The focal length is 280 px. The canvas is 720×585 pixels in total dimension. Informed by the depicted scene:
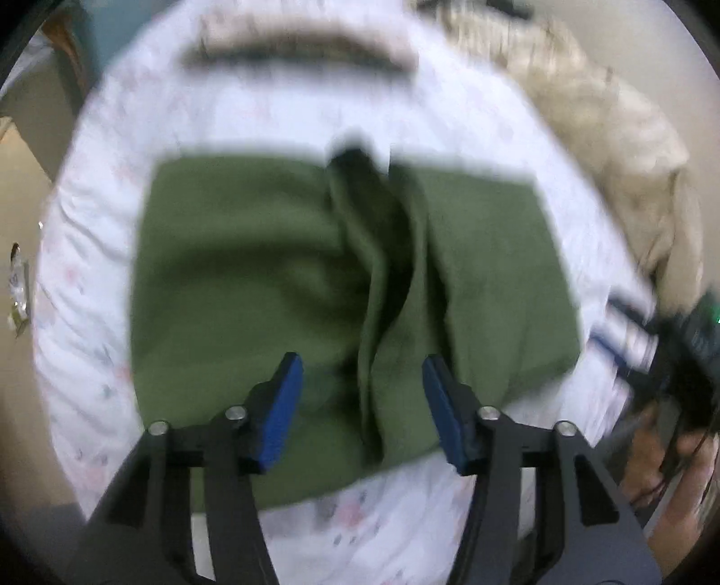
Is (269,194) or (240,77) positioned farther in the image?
(240,77)

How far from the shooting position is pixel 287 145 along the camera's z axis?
26.1 centimetres

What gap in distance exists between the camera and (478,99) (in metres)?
0.438

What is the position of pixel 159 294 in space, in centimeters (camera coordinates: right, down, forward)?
(-13.1, 0.4, 14.5)

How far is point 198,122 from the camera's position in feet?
0.766

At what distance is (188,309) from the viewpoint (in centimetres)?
15.2

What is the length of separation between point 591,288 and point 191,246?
1.761 ft

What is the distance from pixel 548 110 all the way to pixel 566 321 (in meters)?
0.611

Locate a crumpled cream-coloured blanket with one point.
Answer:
[620,124]

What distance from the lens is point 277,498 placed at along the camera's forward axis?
0.388 ft

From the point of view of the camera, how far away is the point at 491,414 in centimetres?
7.2

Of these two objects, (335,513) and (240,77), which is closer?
(335,513)

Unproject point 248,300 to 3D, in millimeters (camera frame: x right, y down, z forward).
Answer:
(-71, 7, 164)

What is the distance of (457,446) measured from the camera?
0.219 feet

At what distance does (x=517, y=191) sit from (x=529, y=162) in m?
0.209

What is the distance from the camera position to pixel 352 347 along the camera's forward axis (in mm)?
170

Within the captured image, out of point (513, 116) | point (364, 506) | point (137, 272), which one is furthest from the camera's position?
point (513, 116)

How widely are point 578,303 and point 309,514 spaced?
432 millimetres
